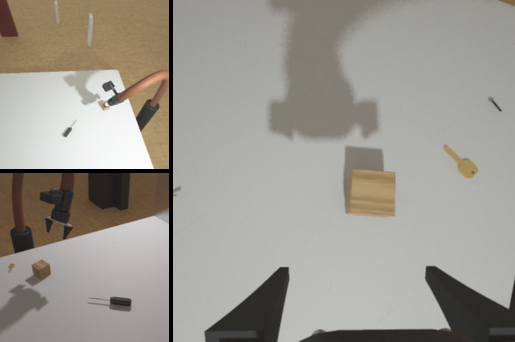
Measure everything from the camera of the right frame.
Wrist camera view: which way, up or down, to aim the gripper at the key at pixel [463, 165]? Up
Measured only along the gripper's pointing direction, how far away from the fingertips is the block at pixel [371, 193]? 10.8cm
How far is the bolt at pixel [492, 100] beyond where the jaws currently end, along the gripper axis? 19.9cm
Shift needed to aim at the bolt at pixel [492, 100], excluding any forward motion? Right by 20.1cm / up by 10.0cm
Give the depth of the key at pixel [463, 165] relative to the camera. 26.9cm
Follow the gripper's pointing line: does it get within 1cm of the block at pixel [371, 193]? True or false? False
In the left-right direction, how far is the key at pixel [463, 165] from the fingers? Right by 14.7cm
